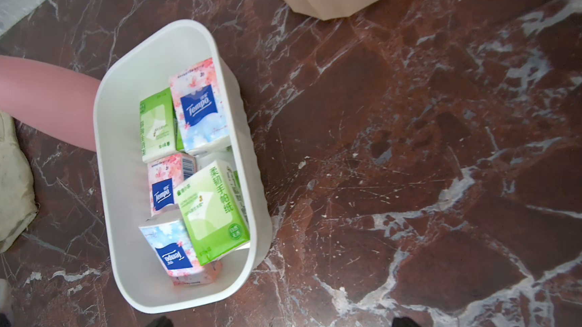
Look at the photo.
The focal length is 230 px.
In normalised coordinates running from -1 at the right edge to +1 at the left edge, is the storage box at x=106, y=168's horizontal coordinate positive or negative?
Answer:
positive
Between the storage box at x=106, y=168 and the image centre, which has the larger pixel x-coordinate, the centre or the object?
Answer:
the centre
